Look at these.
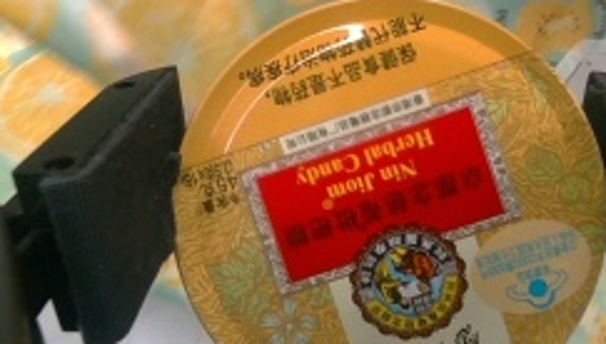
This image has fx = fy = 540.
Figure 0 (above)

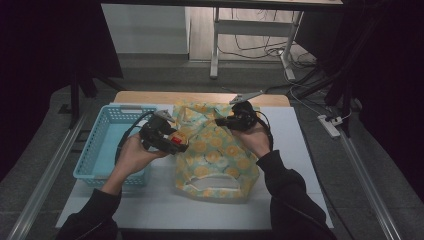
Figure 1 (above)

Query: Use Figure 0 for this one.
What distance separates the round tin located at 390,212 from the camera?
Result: 8.0 cm
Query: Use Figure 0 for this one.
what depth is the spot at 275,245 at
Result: 8.2 cm
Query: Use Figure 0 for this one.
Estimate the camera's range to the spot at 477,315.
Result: 8.0 cm
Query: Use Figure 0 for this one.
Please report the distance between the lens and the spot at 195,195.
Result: 8.4 cm
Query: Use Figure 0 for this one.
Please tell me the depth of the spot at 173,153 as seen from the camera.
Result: 8.6 cm
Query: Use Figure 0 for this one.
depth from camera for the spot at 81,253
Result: 6.6 cm
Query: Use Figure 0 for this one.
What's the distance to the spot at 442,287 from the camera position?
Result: 8.0 cm
